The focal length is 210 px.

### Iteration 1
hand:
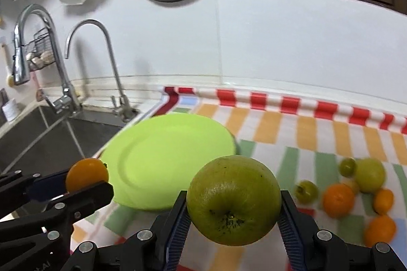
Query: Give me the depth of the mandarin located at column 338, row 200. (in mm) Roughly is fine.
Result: Around 209 millimetres.

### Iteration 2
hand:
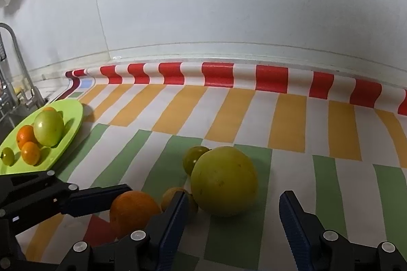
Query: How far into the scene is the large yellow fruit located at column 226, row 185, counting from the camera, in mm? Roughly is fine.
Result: Around 124 millimetres.
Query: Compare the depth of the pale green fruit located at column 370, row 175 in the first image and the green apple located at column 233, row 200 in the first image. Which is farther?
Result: The pale green fruit.
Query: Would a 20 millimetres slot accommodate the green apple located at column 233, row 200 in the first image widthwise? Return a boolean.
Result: False
